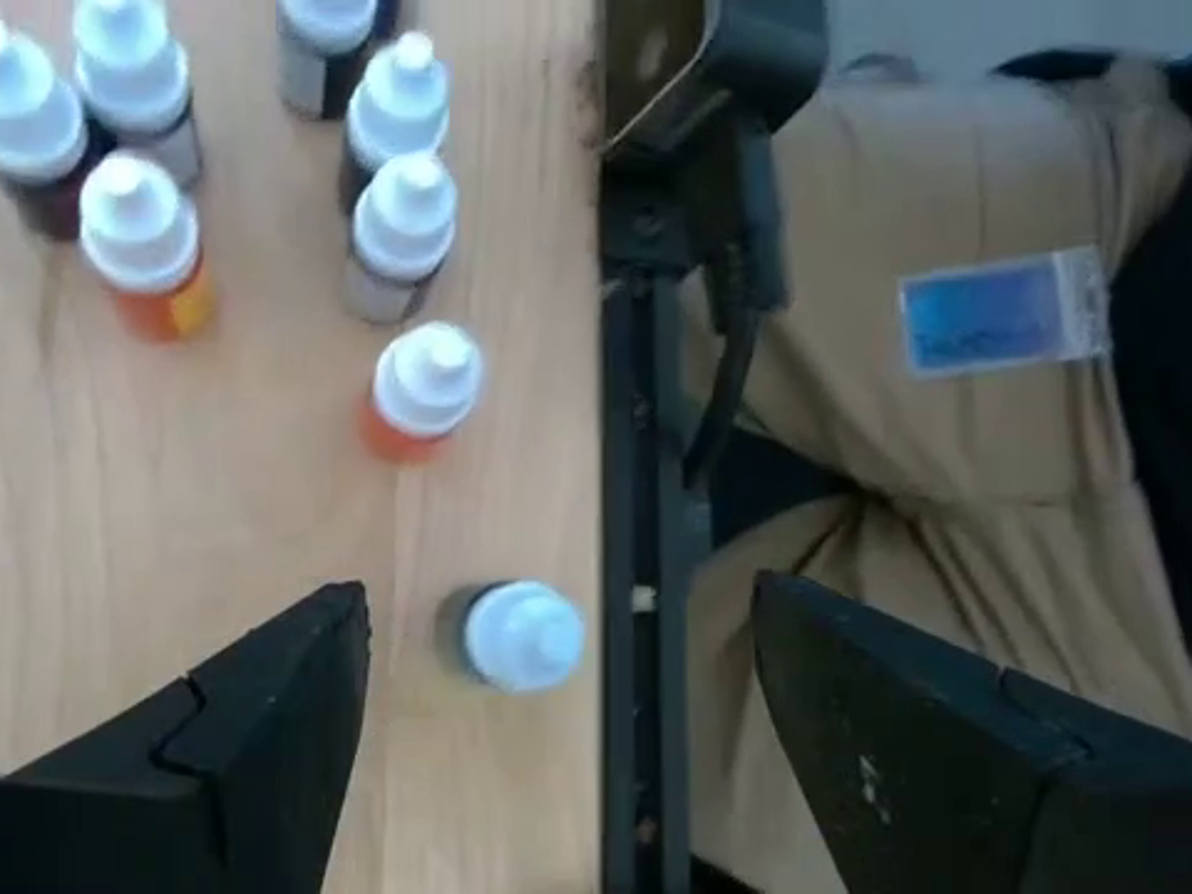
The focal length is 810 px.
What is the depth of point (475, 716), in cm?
16.5
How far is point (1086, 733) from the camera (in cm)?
6.2
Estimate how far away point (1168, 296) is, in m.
0.442
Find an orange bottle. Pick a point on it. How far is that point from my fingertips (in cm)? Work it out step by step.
Where the fingertips would meet: at (555, 597), depth ≈ 11.0 cm
Orange bottle: at (140, 219), depth ≈ 12.0 cm
Forward = object depth − fingertip depth = 12.0 − 11.0 = 1.0 cm
Right of the fingertips ≈ -6.1 cm
Down from the fingertips ≈ -5.4 cm
Straight-line distance = √(forward² + right² + down²) = √(1.0² + (-6.1)² + (-5.4)²) = 8.2 cm
